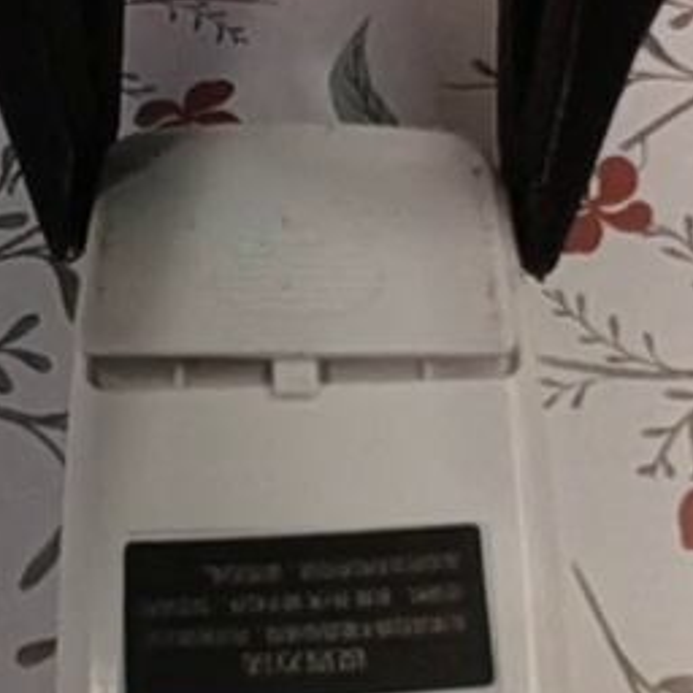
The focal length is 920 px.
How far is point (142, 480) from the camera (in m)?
0.10
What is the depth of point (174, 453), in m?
0.10
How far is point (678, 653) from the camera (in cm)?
10.3
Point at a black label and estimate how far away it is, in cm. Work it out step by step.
Position in the image: (261, 618)
Opposite edges: (126, 625), (485, 607)
Apparent size = √((485 − 126)² + (625 − 607)²) = 359 px
Physical size ≈ 3.6 cm
Distance from the camera = focal length × physical size / apparent size = 920 × 3.6 / 359 = 9.2 cm
